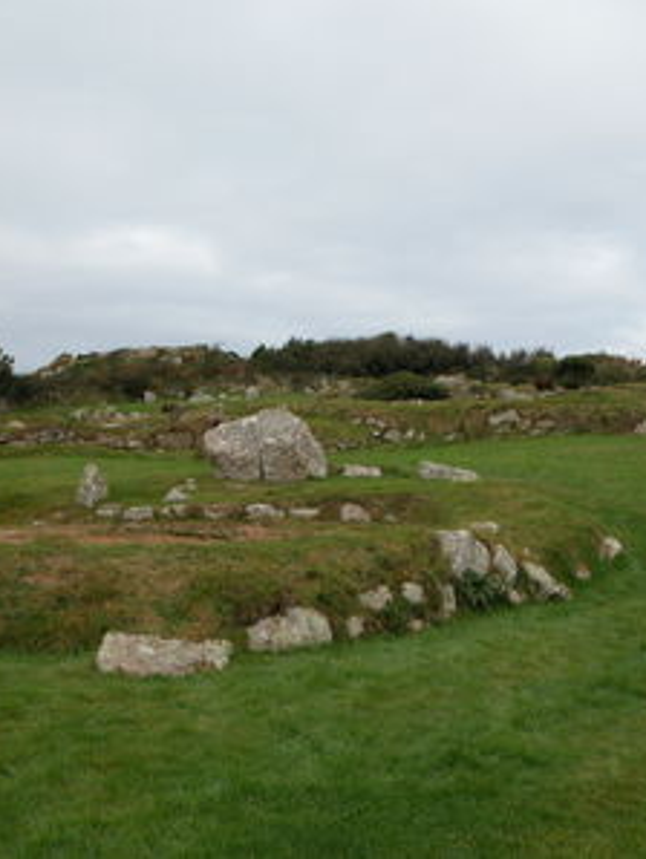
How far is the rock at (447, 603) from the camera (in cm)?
760.0
